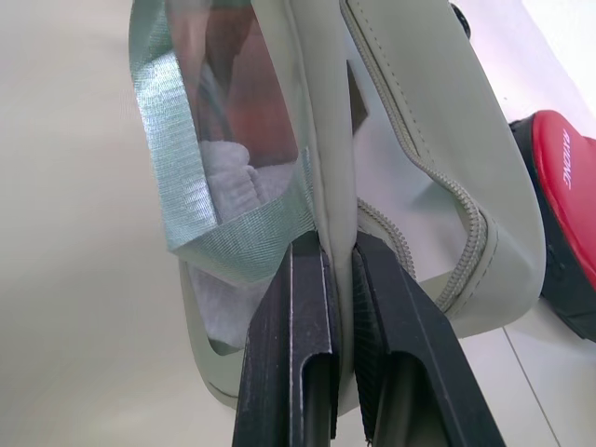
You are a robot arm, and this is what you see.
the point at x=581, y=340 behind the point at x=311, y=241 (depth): 247 millimetres
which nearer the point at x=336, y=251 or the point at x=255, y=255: The point at x=336, y=251
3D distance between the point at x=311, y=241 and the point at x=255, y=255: 38 millimetres
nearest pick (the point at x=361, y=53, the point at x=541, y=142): The point at x=361, y=53
